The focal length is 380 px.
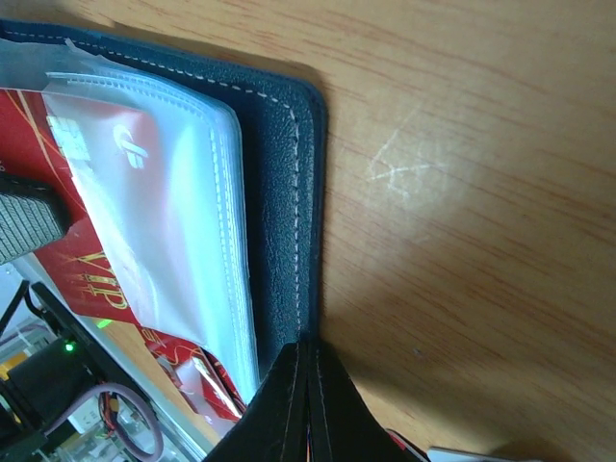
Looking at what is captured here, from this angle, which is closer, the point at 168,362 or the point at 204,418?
the point at 168,362

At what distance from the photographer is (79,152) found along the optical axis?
0.09 metres

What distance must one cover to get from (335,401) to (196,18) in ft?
0.23

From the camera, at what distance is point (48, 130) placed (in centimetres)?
9.1

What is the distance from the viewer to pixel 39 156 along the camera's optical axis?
0.319 ft

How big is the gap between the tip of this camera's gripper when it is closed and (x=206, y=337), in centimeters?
3.5

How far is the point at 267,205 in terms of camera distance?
0.248 ft

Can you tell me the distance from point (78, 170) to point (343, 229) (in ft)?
0.24

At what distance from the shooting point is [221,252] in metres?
0.08

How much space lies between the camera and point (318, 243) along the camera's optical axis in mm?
74

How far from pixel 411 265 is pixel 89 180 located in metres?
0.08

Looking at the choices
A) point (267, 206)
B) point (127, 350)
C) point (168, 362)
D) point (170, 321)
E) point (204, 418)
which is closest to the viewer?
point (267, 206)

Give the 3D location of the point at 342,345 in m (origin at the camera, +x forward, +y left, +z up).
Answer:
(0.089, -0.009, -0.027)

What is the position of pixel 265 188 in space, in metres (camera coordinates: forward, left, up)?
(0.074, 0.008, 0.008)

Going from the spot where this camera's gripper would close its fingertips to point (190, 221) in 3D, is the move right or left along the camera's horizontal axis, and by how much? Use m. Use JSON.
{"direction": "left", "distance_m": 0.027}

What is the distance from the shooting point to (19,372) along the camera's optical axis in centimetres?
33.8

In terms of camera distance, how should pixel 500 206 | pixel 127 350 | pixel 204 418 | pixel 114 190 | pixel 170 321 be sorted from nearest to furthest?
pixel 500 206
pixel 114 190
pixel 170 321
pixel 204 418
pixel 127 350

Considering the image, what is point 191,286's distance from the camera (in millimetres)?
101

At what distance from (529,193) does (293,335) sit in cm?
6.1

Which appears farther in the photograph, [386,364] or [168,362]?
[168,362]

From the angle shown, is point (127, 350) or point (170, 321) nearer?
point (170, 321)

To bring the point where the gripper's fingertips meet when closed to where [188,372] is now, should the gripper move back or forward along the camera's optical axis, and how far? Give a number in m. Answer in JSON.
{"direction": "forward", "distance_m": 0.091}

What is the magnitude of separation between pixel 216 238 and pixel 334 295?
0.093 feet

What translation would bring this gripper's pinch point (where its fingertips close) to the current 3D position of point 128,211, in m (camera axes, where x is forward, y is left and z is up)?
(0.003, 0.047, 0.038)

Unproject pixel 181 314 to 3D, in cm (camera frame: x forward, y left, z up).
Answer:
(11.5, 3.8, -2.6)

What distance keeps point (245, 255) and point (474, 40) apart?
58 millimetres

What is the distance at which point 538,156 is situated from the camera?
42 mm
